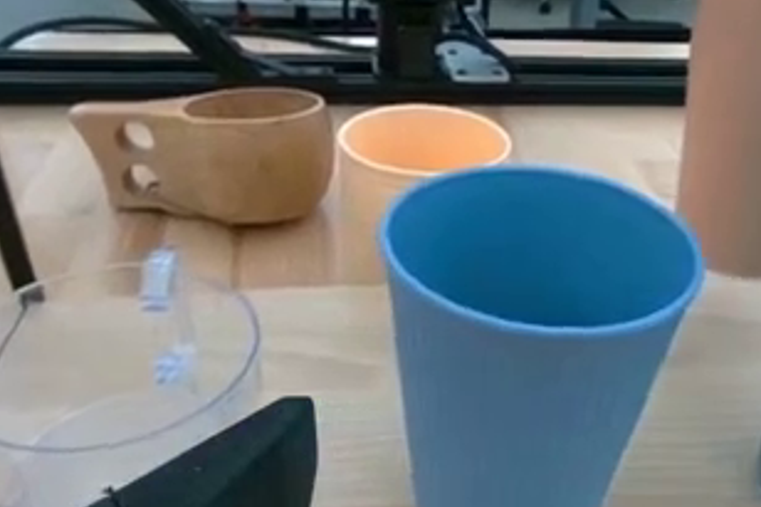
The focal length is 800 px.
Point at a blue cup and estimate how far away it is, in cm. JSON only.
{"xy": [544, 265], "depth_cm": 24.7}
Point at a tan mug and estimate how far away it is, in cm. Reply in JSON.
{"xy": [221, 154], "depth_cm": 45.5}
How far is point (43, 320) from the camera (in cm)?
21.3
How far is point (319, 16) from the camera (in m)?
2.087
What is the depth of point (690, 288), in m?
0.190
